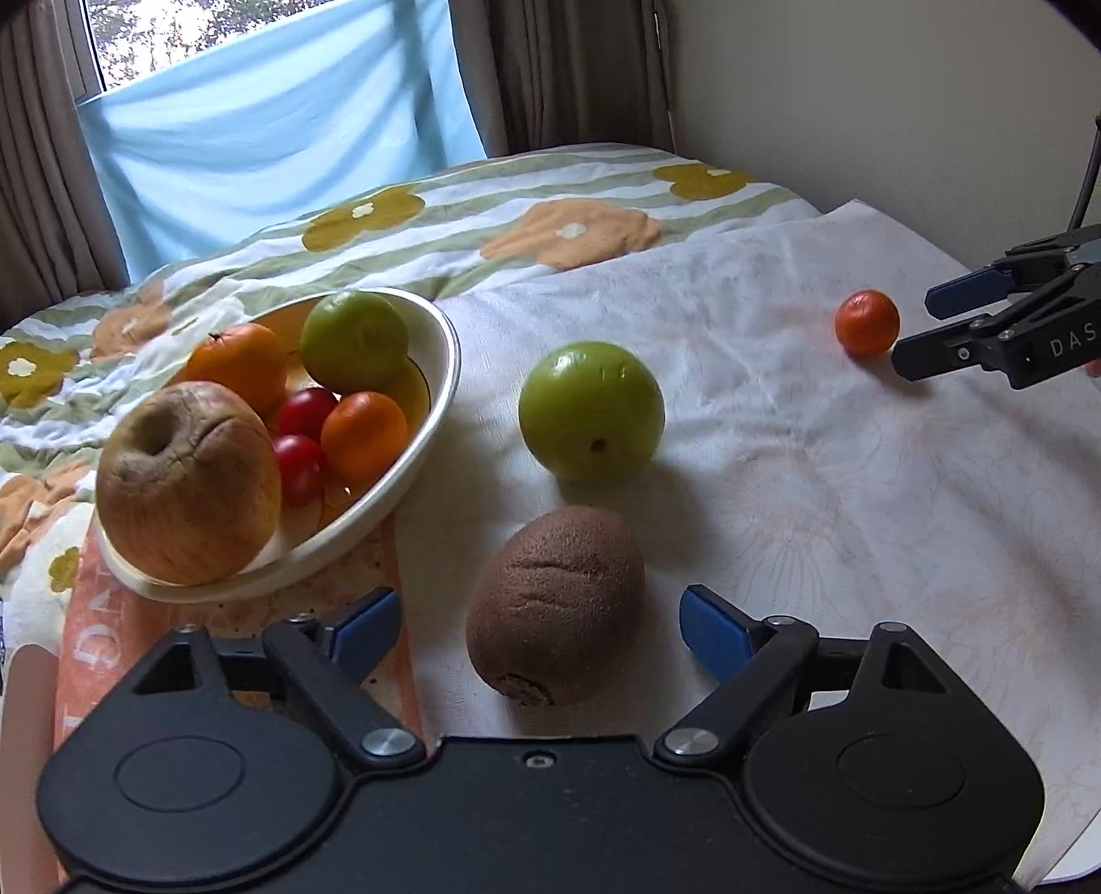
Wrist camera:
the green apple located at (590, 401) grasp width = 5.2 centimetres
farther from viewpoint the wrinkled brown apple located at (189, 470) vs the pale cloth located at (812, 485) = The pale cloth
